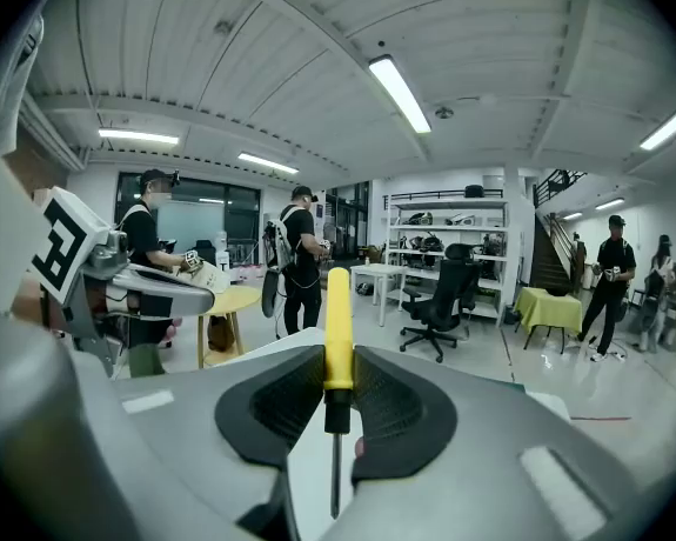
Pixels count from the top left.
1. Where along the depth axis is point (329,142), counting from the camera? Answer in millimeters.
2741
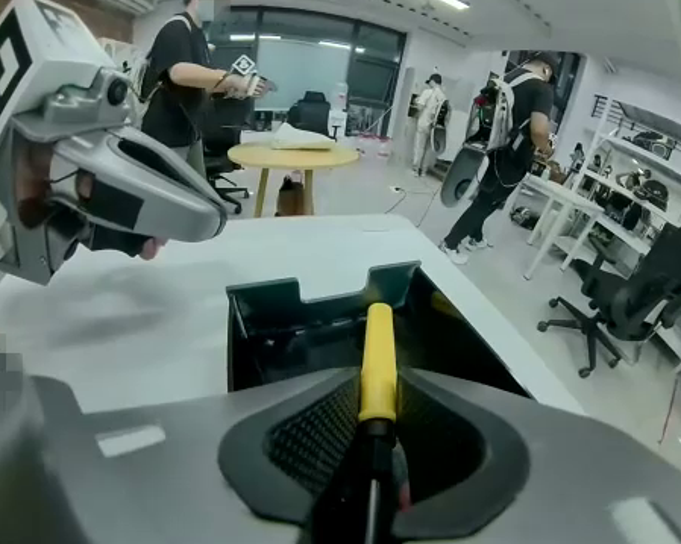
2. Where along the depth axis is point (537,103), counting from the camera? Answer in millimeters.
797
